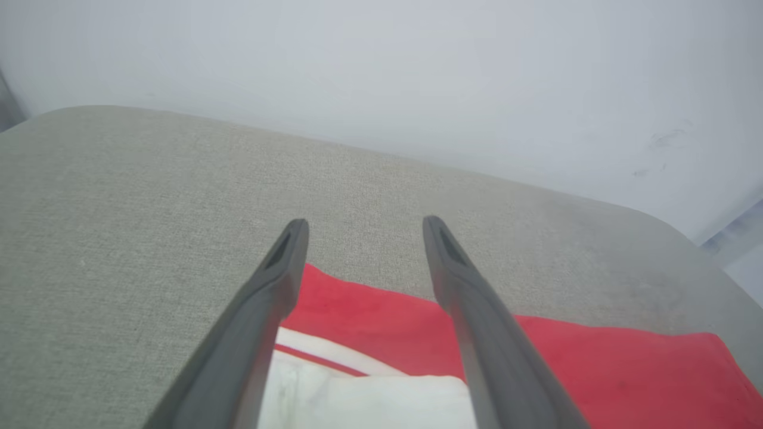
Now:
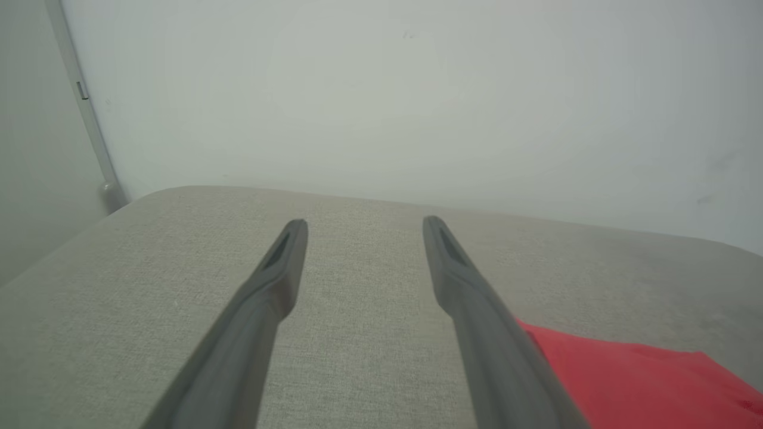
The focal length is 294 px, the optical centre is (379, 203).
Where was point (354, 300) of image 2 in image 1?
[309, 262]
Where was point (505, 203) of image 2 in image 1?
[464, 158]
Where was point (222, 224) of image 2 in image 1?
[143, 160]
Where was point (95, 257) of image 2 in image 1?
out of view
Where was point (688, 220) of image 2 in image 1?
[622, 190]
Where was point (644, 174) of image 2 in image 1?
[596, 143]
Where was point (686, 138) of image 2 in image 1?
[641, 113]
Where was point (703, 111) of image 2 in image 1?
[662, 89]
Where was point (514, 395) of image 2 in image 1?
on the gripper
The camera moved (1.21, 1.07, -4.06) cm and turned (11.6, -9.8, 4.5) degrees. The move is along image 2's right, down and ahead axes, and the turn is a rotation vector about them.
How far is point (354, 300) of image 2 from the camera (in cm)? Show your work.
In image 1: (309, 262)
Lens distortion: small
Corrected for the turn = (309, 262) rotated by (-11.6, 9.8, -4.5) degrees = (365, 329)
Parallax in y = 329 − 300 = 29 px
Pixels from centre = 329 − 203 = 126 px
Depth = (focal length × move down − pixels from centre × move ahead) ÷ parallax = (294 × 1.07 − 126 × (-4.06)) ÷ 29 = (314.58 − (-511.56)) ÷ 29 = 826.14 ÷ 29 = 28.5 cm
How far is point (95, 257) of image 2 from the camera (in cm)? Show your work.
In image 1: out of view, so can't triangulate
Depth by eye ≈ 31.2 cm
